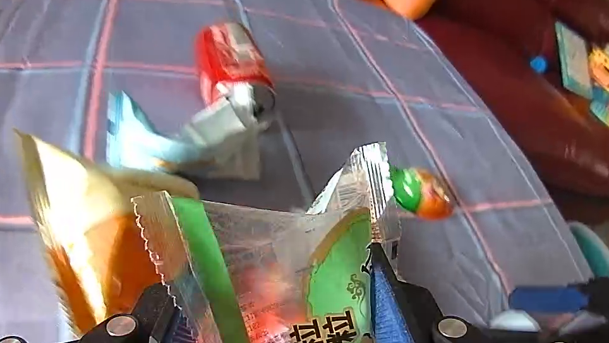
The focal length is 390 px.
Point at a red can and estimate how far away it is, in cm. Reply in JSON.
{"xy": [230, 61], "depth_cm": 30.2}
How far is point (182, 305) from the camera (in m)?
0.09
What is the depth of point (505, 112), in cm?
75.8
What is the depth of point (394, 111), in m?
0.43
